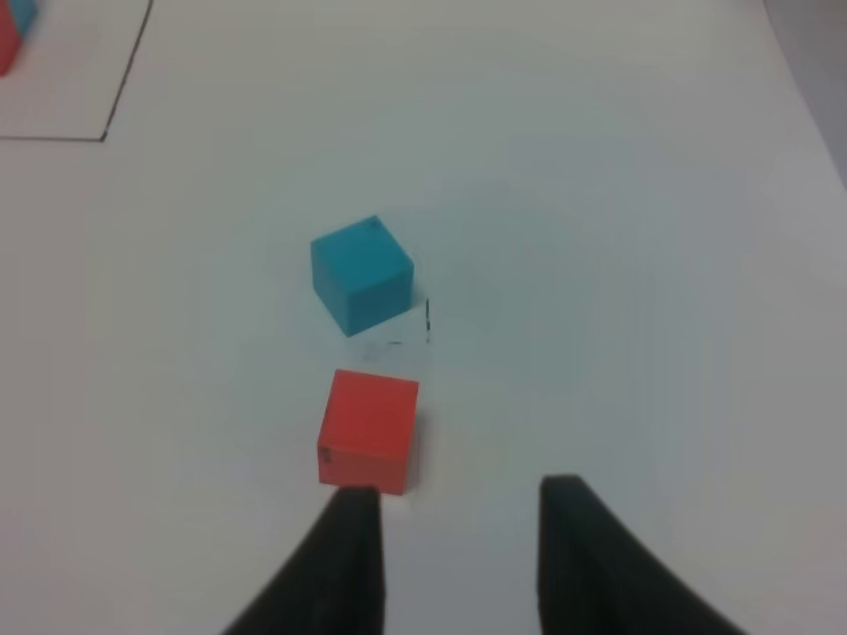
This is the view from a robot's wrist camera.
> what's the side-to-side gap from the fingers to the cyan block seen at x=363, y=271
I need it in inches. Tell me briefly.
Something like 1.0 in to the left.
> What's the left-right separation from the fingertips to the red cube seen at x=368, y=420 (inches)? Tell me briefly.
Around 0.9 in to the left.
> i need the depth for the red cube seen at x=368, y=420
I need it in inches. Tell me briefly.
The red cube seen at x=368, y=420 sits about 14.3 in away.
> How far ahead of the fingertips is the cyan block seen at x=363, y=271, measured along the gripper's pointing direction (inches)? Tell me briefly.
11.6 in or so.
